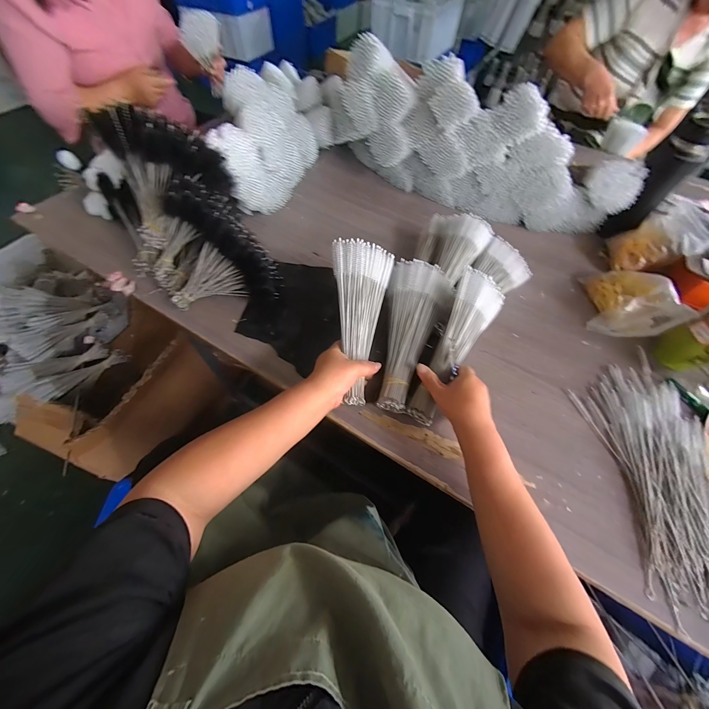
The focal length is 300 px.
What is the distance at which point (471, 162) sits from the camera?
26.49 inches

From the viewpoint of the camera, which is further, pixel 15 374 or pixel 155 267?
pixel 15 374

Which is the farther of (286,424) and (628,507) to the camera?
(628,507)

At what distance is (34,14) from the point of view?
2.276 feet

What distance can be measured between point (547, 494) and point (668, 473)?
178mm

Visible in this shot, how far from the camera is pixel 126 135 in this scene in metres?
0.447

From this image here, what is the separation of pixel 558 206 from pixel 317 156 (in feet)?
2.111

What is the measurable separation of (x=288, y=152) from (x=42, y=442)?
3.106 ft

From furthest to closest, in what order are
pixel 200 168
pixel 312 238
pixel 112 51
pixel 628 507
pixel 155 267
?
1. pixel 112 51
2. pixel 312 238
3. pixel 155 267
4. pixel 200 168
5. pixel 628 507

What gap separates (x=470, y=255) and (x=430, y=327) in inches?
7.95

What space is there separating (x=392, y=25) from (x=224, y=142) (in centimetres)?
180.7

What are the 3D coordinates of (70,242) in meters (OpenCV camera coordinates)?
(-0.719, -0.284, 0.756)

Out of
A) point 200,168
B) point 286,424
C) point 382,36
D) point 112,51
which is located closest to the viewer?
point 286,424

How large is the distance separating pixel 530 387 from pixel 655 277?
1.093 ft

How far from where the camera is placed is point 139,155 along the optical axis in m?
0.458

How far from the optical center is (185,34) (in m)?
0.850

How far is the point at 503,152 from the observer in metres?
0.641

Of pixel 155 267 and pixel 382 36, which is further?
pixel 382 36

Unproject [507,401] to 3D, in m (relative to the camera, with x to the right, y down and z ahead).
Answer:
(0.266, 0.083, 0.519)

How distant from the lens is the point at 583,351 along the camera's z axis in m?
0.557

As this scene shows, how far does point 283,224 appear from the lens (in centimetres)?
70.7

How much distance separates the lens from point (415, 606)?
241 millimetres

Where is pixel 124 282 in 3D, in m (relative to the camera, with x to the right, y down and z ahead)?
(-0.465, -0.145, 0.602)
